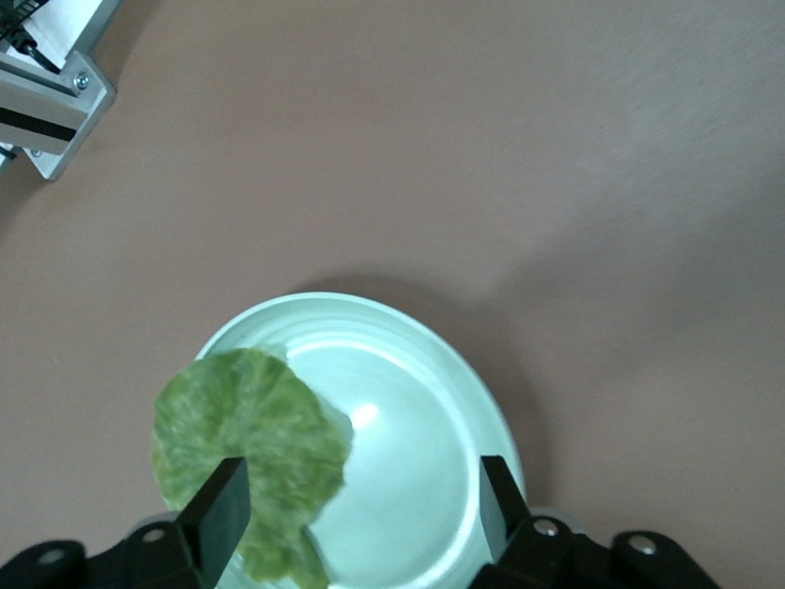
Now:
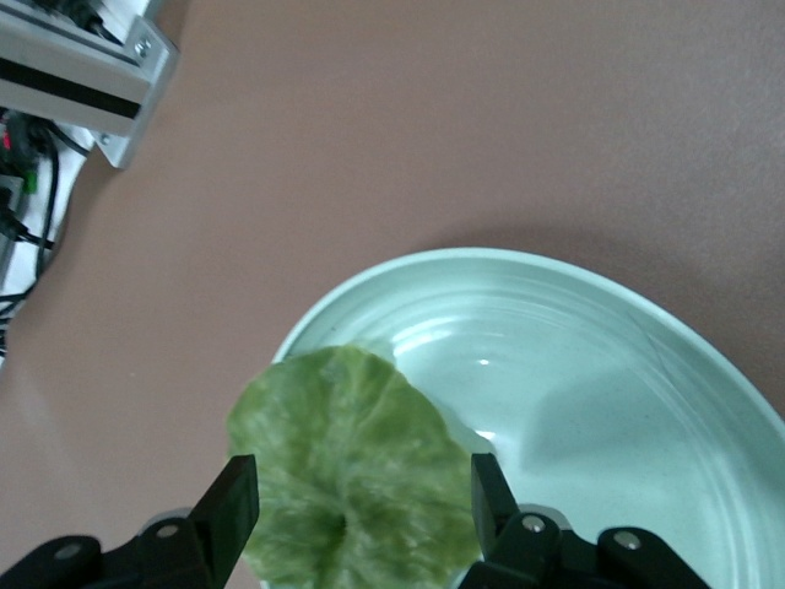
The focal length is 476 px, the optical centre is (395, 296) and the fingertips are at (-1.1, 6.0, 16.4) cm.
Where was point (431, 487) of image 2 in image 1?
[307, 448]
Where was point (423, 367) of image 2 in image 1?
[307, 365]
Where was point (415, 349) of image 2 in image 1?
[302, 353]
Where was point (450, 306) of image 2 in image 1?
[327, 325]
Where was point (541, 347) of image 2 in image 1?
[382, 356]
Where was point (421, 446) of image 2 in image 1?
[302, 419]
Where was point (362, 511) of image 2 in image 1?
[258, 464]
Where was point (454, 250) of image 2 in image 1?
[329, 293]
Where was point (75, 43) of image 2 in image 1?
[13, 76]
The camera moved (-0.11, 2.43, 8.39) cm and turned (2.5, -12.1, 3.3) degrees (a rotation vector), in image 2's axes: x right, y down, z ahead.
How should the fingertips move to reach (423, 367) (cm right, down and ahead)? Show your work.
Same point in image 1: (307, 365)
Lens distortion: small, but the shift is too small to rely on once the turn is undone
Estimated depth ≈ 18.4 cm
Right of the camera = (x - centre x) · depth / focal length = (423 - 395) · 18.4 / 476 = 1.1 cm
Down from the camera = (y - centre y) · depth / focal length = (367 - 296) · 18.4 / 476 = 2.7 cm
Offset = (right, down, depth) - fingertips = (1.1, 2.7, 18.4) - (-1.1, 6.0, 16.4) = (2.2, -3.3, 2.0) cm
Between the fingers? no
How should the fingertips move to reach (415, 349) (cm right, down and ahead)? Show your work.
Same point in image 1: (302, 353)
Lens distortion: small, but the shift is too small to rely on once the turn is undone
Estimated depth ≈ 18.4 cm
Right of the camera = (x - centre x) · depth / focal length = (415 - 395) · 18.4 / 476 = 0.8 cm
Down from the camera = (y - centre y) · depth / focal length = (349 - 296) · 18.4 / 476 = 2.0 cm
Offset = (right, down, depth) - fingertips = (0.8, 2.0, 18.4) - (-1.1, 6.0, 16.4) = (1.9, -4.0, 2.0) cm
Between the fingers? no
